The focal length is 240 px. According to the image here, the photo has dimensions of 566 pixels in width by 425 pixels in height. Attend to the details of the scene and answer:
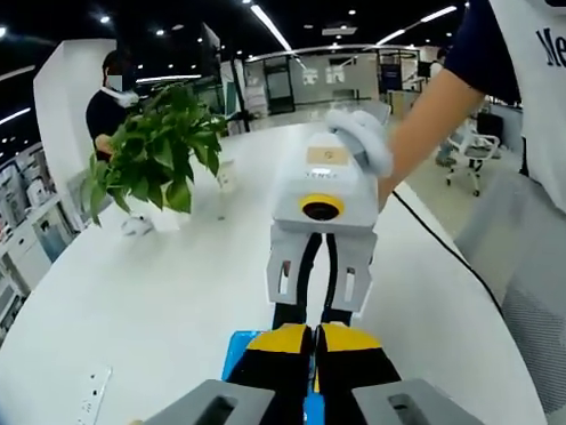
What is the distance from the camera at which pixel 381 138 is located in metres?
0.146

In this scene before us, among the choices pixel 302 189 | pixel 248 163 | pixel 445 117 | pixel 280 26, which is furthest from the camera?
pixel 280 26

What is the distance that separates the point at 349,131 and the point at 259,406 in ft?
0.520

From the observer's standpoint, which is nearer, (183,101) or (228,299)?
(228,299)

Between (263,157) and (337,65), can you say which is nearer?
(263,157)

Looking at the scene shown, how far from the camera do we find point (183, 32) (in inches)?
118.65

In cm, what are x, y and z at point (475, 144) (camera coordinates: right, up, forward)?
(170.5, 63.2, 158.6)

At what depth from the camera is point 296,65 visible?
16.445 feet

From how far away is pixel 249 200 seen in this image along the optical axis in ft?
2.174

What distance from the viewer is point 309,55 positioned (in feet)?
15.943

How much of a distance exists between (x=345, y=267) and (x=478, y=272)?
11.88 inches

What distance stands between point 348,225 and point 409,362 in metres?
0.195

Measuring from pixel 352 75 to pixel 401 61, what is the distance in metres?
1.363

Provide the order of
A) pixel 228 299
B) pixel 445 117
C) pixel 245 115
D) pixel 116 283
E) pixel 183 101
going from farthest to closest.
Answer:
pixel 245 115 → pixel 183 101 → pixel 116 283 → pixel 228 299 → pixel 445 117

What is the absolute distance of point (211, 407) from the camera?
0.150 feet

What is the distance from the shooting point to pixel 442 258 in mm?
332

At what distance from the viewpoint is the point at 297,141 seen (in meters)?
1.178

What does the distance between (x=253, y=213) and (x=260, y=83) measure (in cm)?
572.5

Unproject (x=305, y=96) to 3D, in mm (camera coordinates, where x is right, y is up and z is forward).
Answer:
(483, 2811, 5336)

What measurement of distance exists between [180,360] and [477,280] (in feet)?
1.495

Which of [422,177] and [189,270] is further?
[422,177]

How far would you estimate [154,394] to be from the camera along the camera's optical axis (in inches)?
8.51

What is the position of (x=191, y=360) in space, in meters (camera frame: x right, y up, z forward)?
(-0.132, -0.199, 0.267)
